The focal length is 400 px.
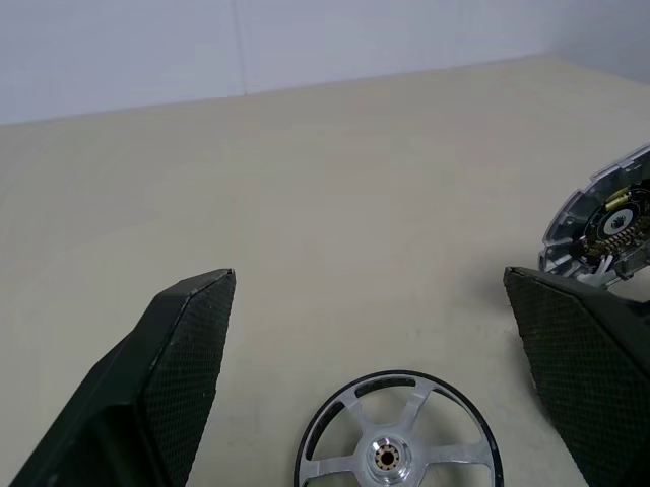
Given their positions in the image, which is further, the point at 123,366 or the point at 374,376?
the point at 374,376

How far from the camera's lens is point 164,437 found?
0.205 feet

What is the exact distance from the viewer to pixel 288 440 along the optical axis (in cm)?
18.3

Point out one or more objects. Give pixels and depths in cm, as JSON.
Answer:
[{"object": "rotor", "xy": [396, 446], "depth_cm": 16.3}]

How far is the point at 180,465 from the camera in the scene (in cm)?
6.8

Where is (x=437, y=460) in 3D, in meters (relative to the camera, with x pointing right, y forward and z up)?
(0.045, 0.166, -0.090)

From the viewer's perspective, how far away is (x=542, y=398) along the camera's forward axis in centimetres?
8.8

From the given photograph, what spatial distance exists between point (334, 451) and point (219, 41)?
56.6 centimetres

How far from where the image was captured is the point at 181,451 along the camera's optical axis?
2.68 inches

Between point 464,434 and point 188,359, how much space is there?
0.152m

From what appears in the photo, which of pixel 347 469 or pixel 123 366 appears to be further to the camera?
pixel 347 469

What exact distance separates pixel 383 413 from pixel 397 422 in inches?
0.60

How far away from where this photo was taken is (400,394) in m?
0.198

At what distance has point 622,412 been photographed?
0.208ft

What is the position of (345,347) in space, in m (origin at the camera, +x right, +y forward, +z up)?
(0.010, 0.223, -0.057)

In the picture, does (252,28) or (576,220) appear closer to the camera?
(576,220)

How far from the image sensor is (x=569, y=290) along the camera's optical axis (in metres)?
0.079
